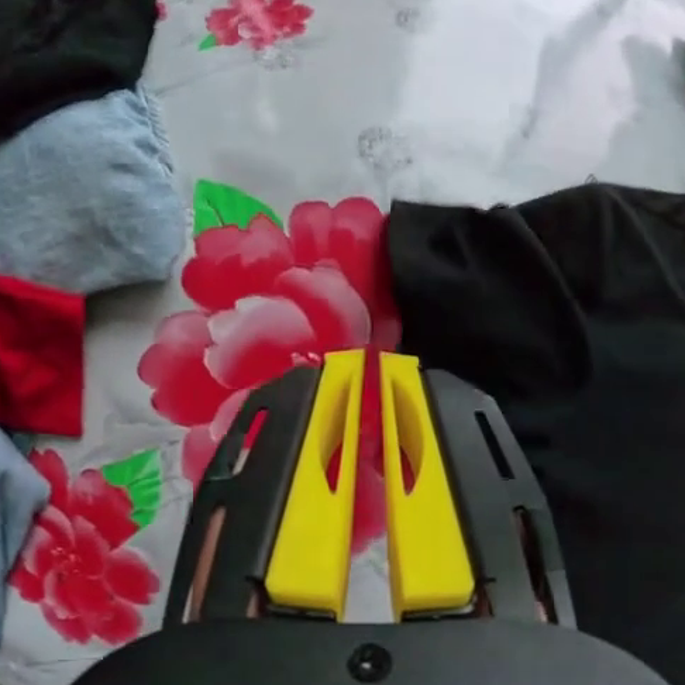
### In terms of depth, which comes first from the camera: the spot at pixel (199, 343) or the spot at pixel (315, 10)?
The spot at pixel (199, 343)

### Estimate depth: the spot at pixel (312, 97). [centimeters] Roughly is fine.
28 centimeters

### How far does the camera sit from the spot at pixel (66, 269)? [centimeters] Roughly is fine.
22 centimeters

